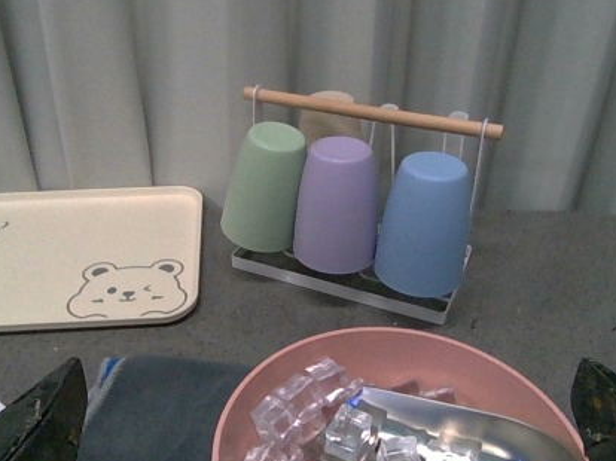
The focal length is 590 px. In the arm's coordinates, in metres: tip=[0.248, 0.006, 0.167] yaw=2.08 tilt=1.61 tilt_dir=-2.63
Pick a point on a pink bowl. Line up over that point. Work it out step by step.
Pink bowl: at (268, 397)
Going straight down, the gripper lands: below the picture
Offset right in the picture ≈ -0.014 m
Offset up in the picture ≈ 0.203 m
Picture right, in the arm's axes = (cos(yaw), sin(yaw)) = (cos(2.08), sin(2.08)) = (-0.487, 0.873)
Picture up, in the arm's axes = (-sin(yaw), cos(yaw)) = (-0.873, -0.487)
Move = offset right * picture right + offset up * picture up = -0.014 * (-0.487, 0.873) + 0.203 * (-0.873, -0.487) = (-0.170, -0.111) m
New position = tip + move = (0.248, 0.006) + (-0.170, -0.111) = (0.078, -0.105) m
Distance to move = sqrt((-0.170)^2 + (-0.111)^2) = 0.203 m
Lined up already (within 0.02 m)? 0.203 >= 0.02, so no
